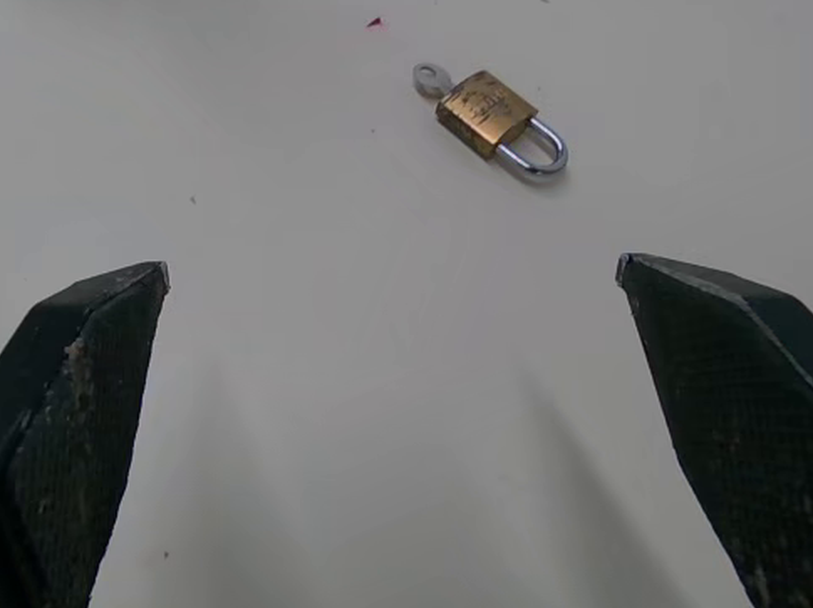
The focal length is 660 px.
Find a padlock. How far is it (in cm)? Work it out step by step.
Pixel: (480, 109)
Opposite edges: (426, 64), (557, 173)
Size in pixels = √((557 - 426)² + (173 - 64)²) = 170 px
Actual size ≈ 5.7 cm
Depth = focal length × actual size / size in pixels = 660 × 5.7 / 170 = 22.1 cm
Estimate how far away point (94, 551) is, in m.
0.074
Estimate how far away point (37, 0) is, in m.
0.220
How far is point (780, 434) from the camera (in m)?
0.067
